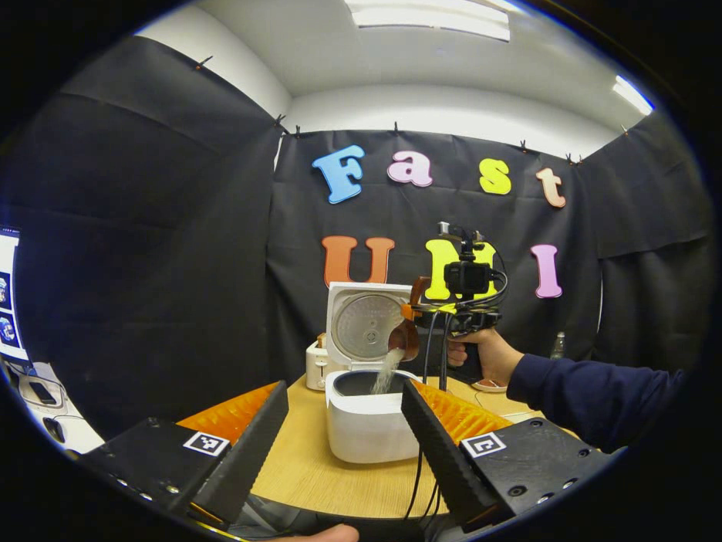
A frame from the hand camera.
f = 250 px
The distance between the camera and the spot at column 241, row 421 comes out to 3.2 in.
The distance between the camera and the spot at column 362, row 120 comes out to 47.6 in.
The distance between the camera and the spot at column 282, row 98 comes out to 58.6 in.
